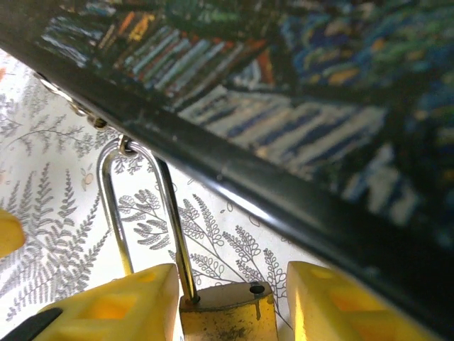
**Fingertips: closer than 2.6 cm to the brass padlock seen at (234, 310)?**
yes

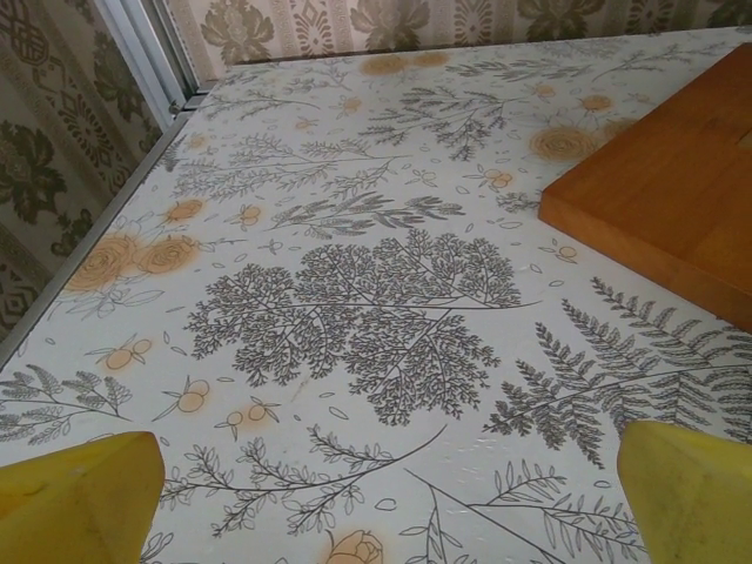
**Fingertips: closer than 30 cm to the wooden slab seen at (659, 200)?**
yes

